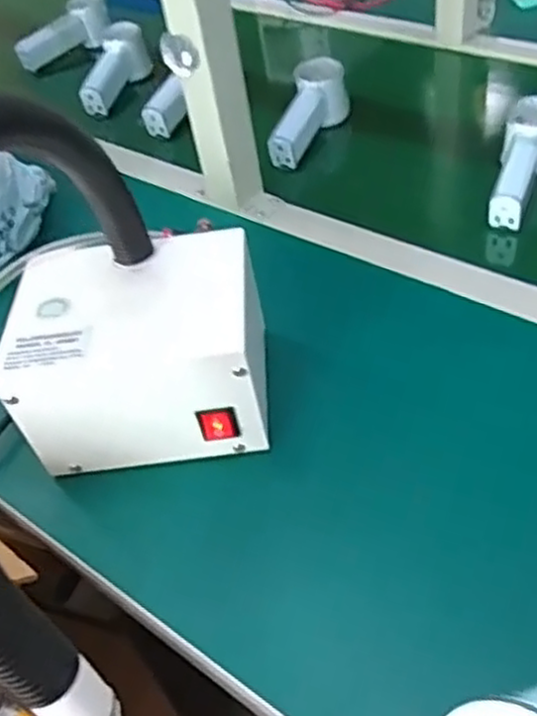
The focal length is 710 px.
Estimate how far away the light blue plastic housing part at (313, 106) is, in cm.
77.9
